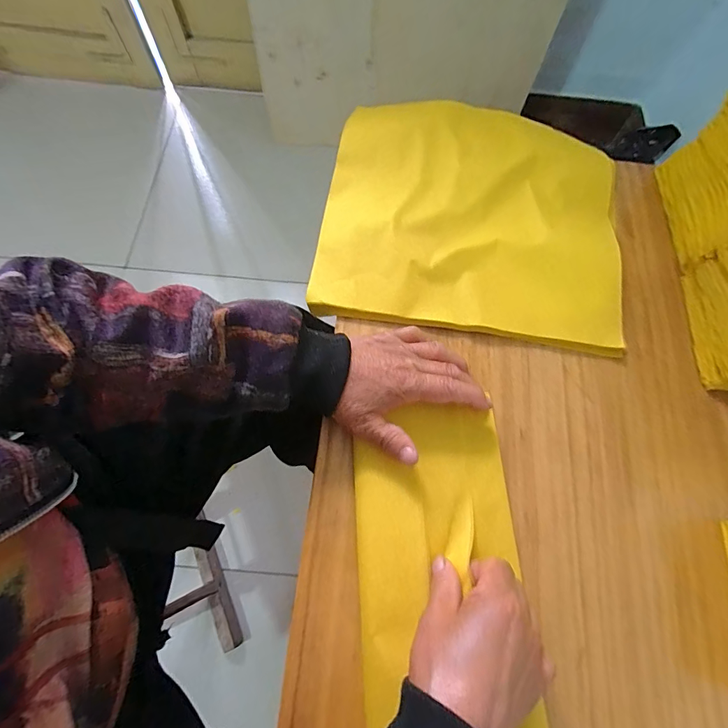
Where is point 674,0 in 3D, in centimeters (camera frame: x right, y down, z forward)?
(61.8, -72.4, 80.1)

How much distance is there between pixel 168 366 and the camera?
0.27 m

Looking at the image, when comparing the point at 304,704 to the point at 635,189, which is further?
the point at 635,189

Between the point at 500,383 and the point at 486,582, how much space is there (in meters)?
0.17

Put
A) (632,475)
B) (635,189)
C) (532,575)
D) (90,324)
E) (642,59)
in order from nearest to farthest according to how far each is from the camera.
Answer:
(90,324)
(532,575)
(632,475)
(635,189)
(642,59)

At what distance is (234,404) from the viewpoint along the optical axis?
0.31 m

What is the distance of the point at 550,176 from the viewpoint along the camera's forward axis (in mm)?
435

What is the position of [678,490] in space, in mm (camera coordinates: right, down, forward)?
(266, 107, 340)

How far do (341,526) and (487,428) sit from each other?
0.14 metres

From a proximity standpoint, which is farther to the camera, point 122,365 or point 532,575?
point 532,575

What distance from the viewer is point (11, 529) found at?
8.02 inches

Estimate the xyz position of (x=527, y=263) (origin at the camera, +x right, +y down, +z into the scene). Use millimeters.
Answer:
(161, -99, 398)

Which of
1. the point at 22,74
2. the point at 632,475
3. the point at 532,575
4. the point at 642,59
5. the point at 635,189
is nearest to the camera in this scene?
the point at 532,575

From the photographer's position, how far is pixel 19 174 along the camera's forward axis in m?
1.16

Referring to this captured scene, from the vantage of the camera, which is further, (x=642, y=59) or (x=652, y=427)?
(x=642, y=59)

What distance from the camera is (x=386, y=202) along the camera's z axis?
41.4 cm

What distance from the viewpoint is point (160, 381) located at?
0.917 ft

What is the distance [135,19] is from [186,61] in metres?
0.12

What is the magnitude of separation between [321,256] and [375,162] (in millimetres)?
132

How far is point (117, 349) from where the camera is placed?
0.867 feet

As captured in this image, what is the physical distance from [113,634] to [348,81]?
1.05 meters

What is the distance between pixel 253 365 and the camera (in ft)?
0.95

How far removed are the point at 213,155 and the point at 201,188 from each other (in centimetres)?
11.2
